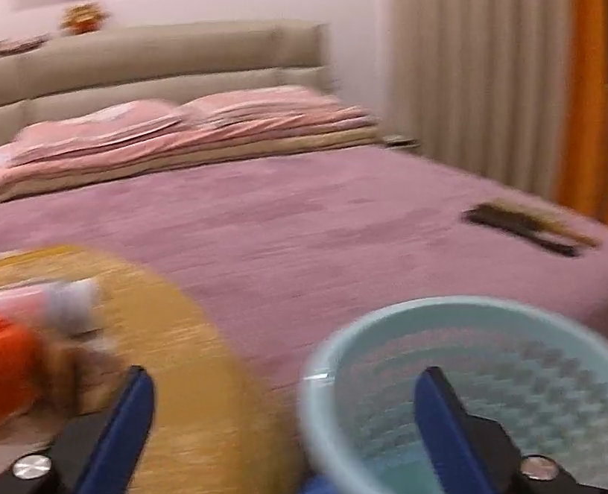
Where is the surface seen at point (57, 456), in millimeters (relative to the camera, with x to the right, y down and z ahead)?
(-47, 39, 71)

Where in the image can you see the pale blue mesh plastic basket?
(563, 401)

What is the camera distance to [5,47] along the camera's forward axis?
1.704 meters

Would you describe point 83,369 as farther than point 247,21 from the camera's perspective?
No

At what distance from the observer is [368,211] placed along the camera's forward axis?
3.745ft

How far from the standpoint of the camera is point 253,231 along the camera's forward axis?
40.78 inches

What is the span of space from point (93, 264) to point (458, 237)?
2.559ft

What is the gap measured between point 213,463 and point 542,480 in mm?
182

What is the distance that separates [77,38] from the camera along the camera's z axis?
1.877m

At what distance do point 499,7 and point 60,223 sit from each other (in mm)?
1966

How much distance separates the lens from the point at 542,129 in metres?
1.733

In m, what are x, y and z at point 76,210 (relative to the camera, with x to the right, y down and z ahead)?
(-0.677, -0.114, 1.250)

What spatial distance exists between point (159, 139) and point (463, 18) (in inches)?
61.39

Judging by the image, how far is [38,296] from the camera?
284mm

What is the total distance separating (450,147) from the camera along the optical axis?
230.8 cm

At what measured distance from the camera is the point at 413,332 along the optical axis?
387 millimetres

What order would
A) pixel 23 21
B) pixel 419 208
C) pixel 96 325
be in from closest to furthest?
pixel 96 325
pixel 419 208
pixel 23 21

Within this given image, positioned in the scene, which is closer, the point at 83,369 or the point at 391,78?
the point at 83,369
